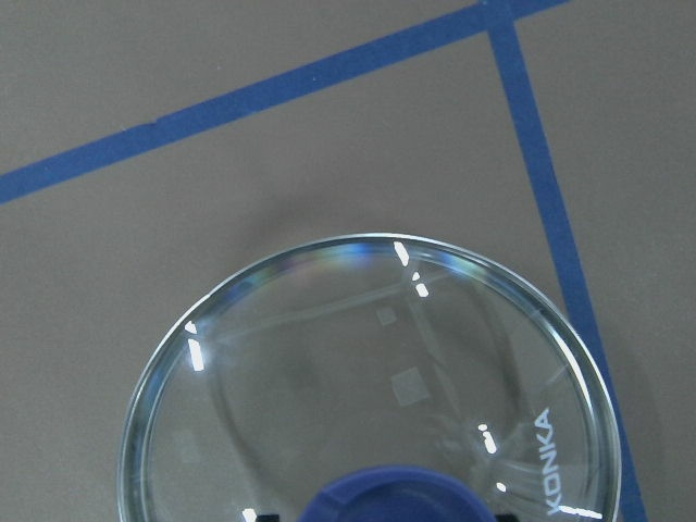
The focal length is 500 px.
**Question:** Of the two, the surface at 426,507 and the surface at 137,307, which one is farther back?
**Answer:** The surface at 137,307

